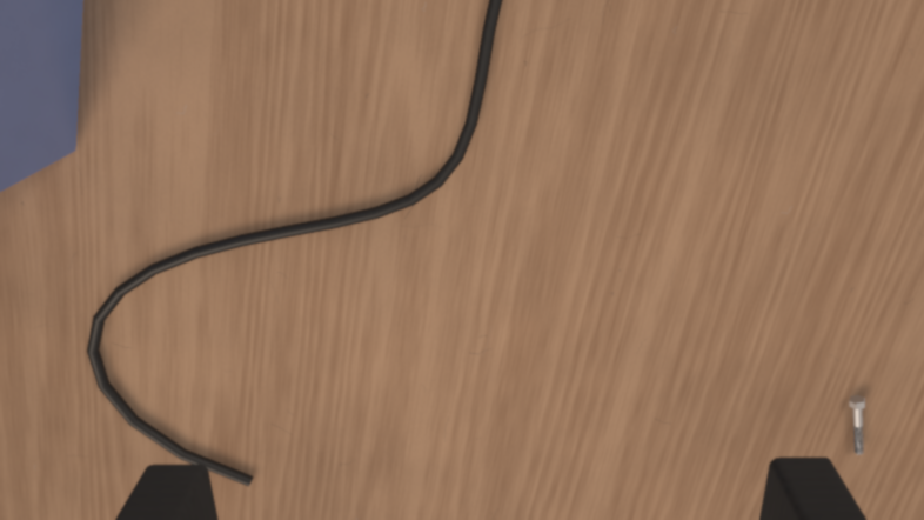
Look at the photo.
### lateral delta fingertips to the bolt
Something like 0.124 m to the right.

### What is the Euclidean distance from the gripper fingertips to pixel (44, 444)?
approx 0.209 m

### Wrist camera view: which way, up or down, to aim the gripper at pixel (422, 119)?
It has to go up to point at pixel (422, 119).

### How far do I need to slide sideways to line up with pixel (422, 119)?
It's 0.019 m to the left.

